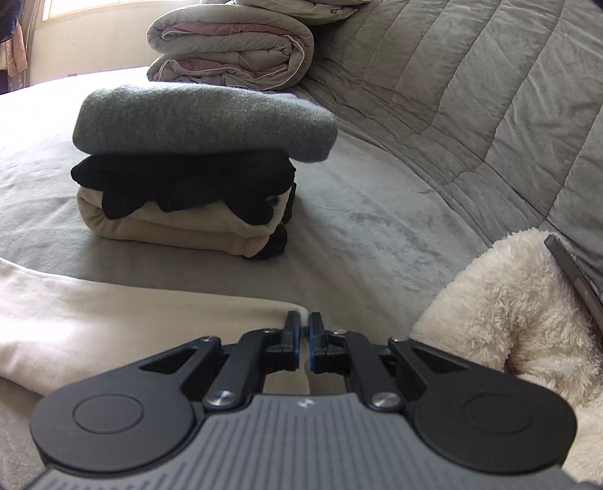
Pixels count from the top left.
What distance separates the fluffy white toy seen at column 501, row 313 from the camera?
=> 172 mm.
Work out whether pixel column 201, row 119 or pixel column 443, row 267 is the more distant one.
=> Pixel column 443, row 267.
camera to pixel column 484, row 166 distance pls
=> 361 mm.
How far is the fluffy white toy seen at column 501, row 313 away from pixel column 215, row 299?
=> 207 mm.
What depth would a depth sensor at the camera report for pixel column 343, row 231?
=> 289 mm.
i need the depth for pixel column 215, row 299
=> 167 mm.
Is pixel column 477, row 176 at a shallower depth than pixel column 74, row 187? (yes/no)
=> No.
What's the 3D distance pixel column 477, row 176 to pixel column 343, row 231?
=> 250 mm.
